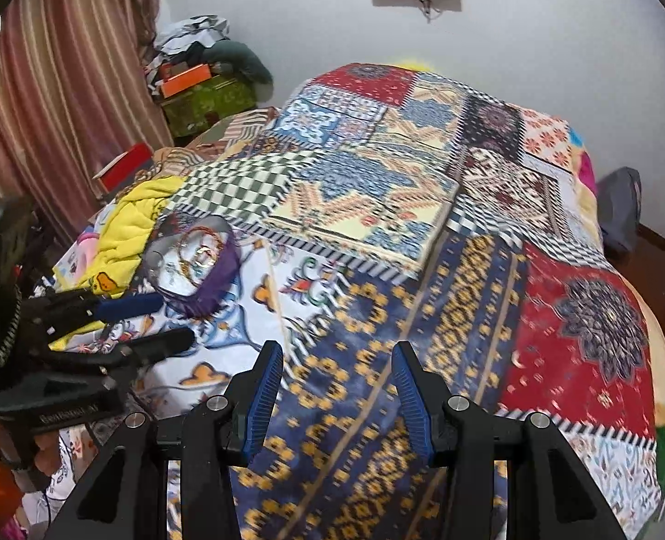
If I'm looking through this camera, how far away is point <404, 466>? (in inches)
Looks like 5.6 inches.

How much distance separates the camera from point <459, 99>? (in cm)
53.3 centimeters from the camera.

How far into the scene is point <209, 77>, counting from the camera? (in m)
Approximately 1.162 meters.

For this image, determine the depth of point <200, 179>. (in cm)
Approximately 42.0 centimeters.

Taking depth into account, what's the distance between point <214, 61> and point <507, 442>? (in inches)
Estimated: 69.1 inches.

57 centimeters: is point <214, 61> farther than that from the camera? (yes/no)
Yes.

